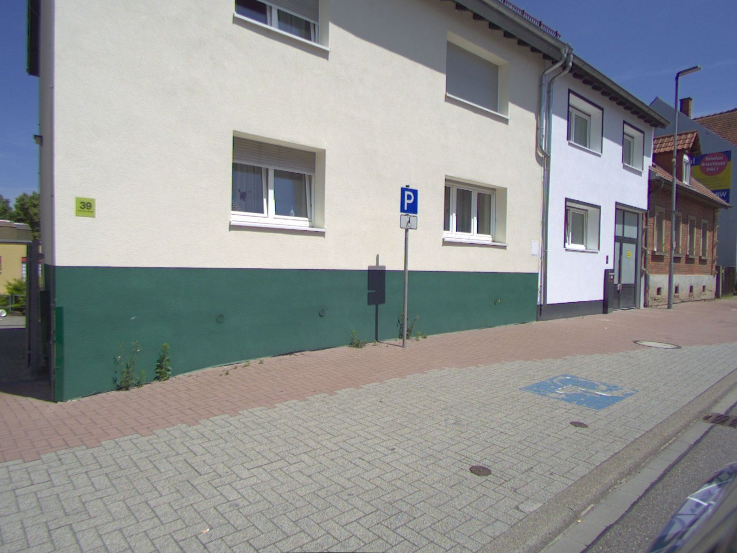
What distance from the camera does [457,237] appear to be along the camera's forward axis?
9.46 metres

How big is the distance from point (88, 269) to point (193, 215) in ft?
4.69

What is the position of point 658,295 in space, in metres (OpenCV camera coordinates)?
(10.82, 0.68, 18.03)

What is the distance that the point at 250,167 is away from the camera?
7214mm

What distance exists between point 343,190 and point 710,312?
47.8ft

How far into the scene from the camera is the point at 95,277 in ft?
16.6

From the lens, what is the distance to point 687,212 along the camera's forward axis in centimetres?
2032

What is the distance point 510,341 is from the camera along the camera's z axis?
8636 millimetres

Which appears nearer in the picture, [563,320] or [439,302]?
[439,302]

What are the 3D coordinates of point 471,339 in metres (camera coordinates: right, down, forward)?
(1.86, 1.12, 8.55)

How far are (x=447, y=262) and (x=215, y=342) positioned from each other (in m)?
4.96

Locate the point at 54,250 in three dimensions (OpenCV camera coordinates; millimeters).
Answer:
(-3471, -276, 4806)

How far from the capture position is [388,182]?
26.8ft

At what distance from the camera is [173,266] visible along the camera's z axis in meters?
5.68

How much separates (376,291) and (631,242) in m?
14.2

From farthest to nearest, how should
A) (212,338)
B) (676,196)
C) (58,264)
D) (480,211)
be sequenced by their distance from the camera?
(676,196) → (480,211) → (212,338) → (58,264)

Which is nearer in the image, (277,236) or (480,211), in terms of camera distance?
(277,236)

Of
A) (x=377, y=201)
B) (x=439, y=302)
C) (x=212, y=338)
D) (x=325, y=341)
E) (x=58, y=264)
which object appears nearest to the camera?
(x=58, y=264)

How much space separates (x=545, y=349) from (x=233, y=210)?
224 inches

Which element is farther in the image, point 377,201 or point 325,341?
point 377,201

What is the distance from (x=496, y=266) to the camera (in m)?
10.4

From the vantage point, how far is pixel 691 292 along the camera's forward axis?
68.2ft

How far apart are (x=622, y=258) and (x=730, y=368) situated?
922cm
